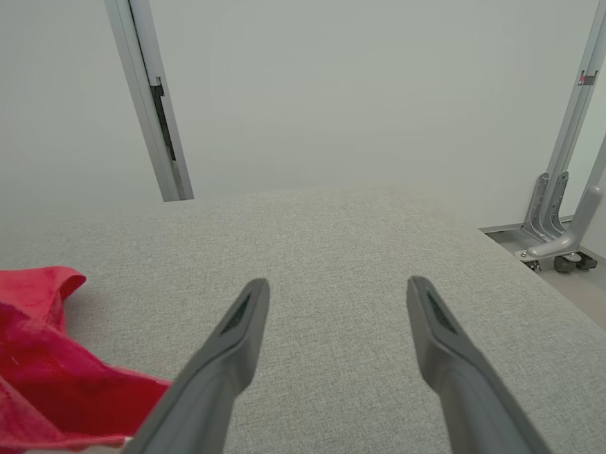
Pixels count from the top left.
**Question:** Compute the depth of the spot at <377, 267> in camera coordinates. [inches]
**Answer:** 12.7

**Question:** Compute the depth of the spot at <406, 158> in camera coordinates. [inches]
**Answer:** 28.7

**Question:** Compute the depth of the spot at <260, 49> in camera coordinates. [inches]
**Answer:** 22.6

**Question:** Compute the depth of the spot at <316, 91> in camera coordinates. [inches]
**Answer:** 24.5

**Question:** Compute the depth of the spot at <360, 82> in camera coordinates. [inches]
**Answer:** 25.0

